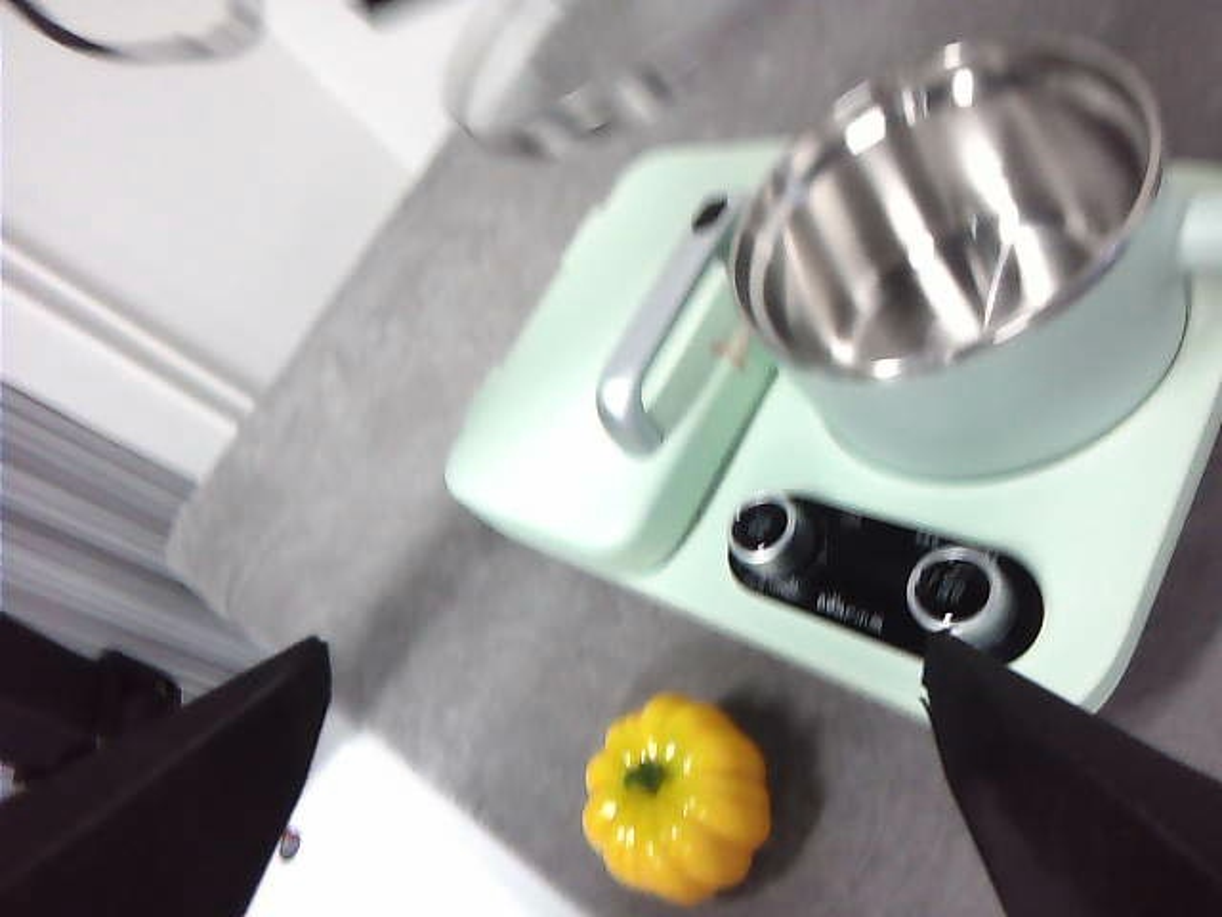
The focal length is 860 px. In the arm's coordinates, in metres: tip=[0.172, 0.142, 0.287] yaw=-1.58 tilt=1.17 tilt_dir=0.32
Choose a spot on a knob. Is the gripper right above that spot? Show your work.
Knob: pixel (961, 593)
Spot straight below the gripper: below the image
Gap right in the image ≈ 0.005 m
Gap up in the image ≈ 0.104 m
Image right, in the arm's axes = (cos(yaw), sin(yaw)) = (cos(-1.58), sin(-1.58)) = (-0.009, -1.000)
Image up, in the arm's axes = (-sin(yaw), cos(yaw)) = (1.000, -0.009)
Move = gap right * image right + gap up * image up = 0.005 * (-0.009, -1.000) + 0.104 * (1.000, -0.009) = (0.104, -0.006) m
Target = tip + move = (0.172, 0.142) + (0.104, -0.006) = (0.276, 0.136) m
Length of the move = sqrt(0.104^2 + (-0.006)^2) = 0.104 m
Lined up (within 0.02 m)? 0.104 >= 0.02, so no
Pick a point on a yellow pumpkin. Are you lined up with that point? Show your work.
Yellow pumpkin: pixel (676, 822)
Spot straight below the gripper: below the image
Gap right in the image ≈ -0.131 m
Gap up in the image ≈ 0.053 m
Image right, in the arm's axes = (cos(yaw), sin(yaw)) = (cos(-1.58), sin(-1.58)) = (-0.009, -1.000)
Image up, in the arm's axes = (-sin(yaw), cos(yaw)) = (1.000, -0.009)
Move = gap right * image right + gap up * image up = -0.131 * (-0.009, -1.000) + 0.053 * (1.000, -0.009) = (0.054, 0.131) m
Target = tip + move = (0.172, 0.142) + (0.054, 0.131) = (0.226, 0.273) m
Length of the move = sqrt(0.054^2 + 0.131^2) = 0.142 m
Lined up (within 0.02 m)? 0.142 >= 0.02, so no
